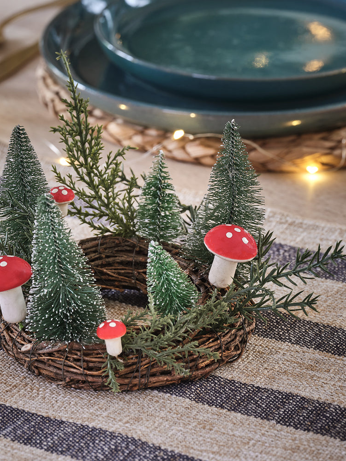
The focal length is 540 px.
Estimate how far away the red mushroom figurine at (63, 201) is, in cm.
62.0
